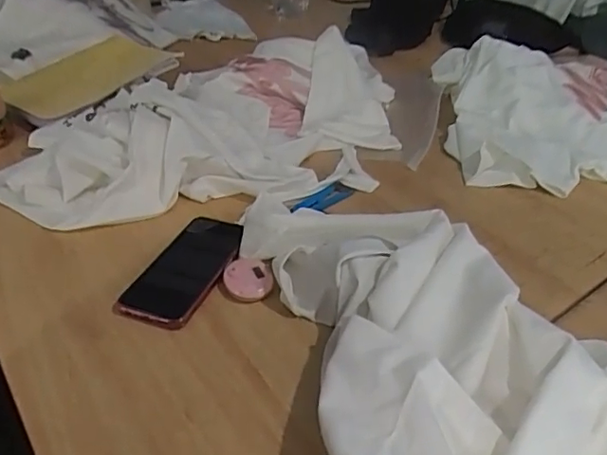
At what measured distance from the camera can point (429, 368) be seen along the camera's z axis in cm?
42.6

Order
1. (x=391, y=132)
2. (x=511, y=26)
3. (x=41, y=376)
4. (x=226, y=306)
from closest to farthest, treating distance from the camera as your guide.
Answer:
(x=41, y=376), (x=226, y=306), (x=391, y=132), (x=511, y=26)

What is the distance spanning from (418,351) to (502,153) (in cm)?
39.8

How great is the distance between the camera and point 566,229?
2.119ft

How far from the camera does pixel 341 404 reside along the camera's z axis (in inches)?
16.10

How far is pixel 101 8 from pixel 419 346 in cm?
99.6

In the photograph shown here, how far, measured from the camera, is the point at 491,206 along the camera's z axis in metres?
0.69

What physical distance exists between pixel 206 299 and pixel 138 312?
2.62 inches

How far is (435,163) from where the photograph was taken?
77.8cm

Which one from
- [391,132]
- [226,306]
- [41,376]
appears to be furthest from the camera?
[391,132]

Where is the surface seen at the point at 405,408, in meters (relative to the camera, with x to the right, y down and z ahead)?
(0.076, 0.134, 0.396)

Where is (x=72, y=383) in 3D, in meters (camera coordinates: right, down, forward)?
(-0.204, 0.138, 0.490)

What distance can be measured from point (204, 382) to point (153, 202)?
273 millimetres

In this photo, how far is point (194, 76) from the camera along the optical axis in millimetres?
962

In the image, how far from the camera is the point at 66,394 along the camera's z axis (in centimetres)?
48.0

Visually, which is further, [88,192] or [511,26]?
[511,26]

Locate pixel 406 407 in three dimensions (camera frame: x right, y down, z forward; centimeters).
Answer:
(7.7, 13.4, 39.7)

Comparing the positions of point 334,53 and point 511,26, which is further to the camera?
point 511,26

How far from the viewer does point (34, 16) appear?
110.1 centimetres

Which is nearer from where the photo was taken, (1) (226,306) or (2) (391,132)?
(1) (226,306)

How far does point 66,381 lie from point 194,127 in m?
0.37

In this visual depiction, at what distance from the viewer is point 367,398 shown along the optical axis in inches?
16.13

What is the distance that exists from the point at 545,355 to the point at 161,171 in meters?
0.49
